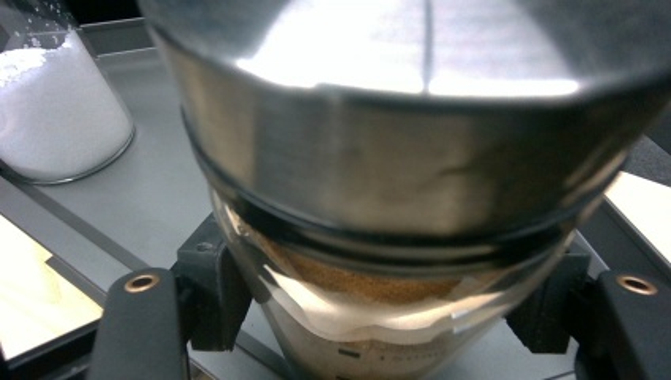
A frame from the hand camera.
How far apart are the spot at column 151, row 155 and the spot at column 16, row 98 in real space, point to point? Use a full sentence. The segment joining the spot at column 151, row 155 and the spot at column 16, row 98 has a length of 0.054 m.
How far is the spot at column 24, row 129 to the spot at column 163, row 200? Use a full sentence. The Euclidean distance from the spot at column 24, row 129 to the spot at column 163, row 200 measures 0.058 m.
the depth at the spot at column 24, row 129? Use a full sentence. The image puts the spot at column 24, row 129 at a depth of 0.137 m.
